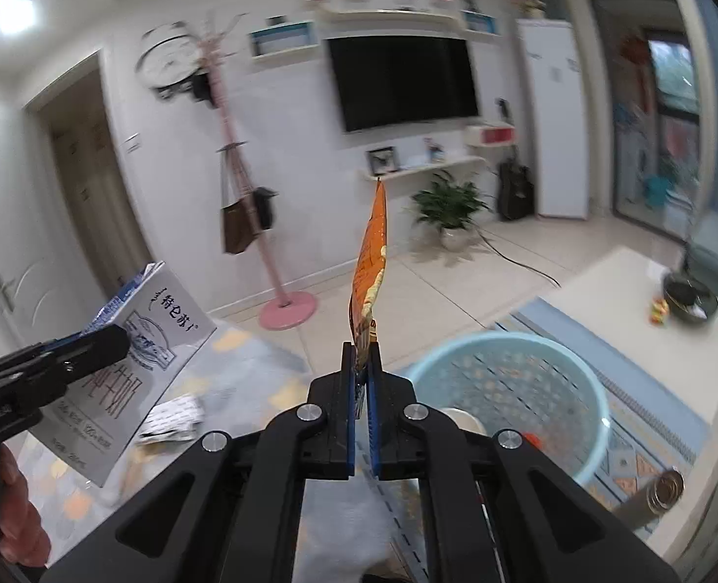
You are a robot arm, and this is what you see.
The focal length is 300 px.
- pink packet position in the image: Not found
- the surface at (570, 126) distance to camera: 166 centimetres
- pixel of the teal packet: Teal packet not found
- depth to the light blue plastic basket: 37 centimetres
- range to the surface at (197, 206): 156 centimetres
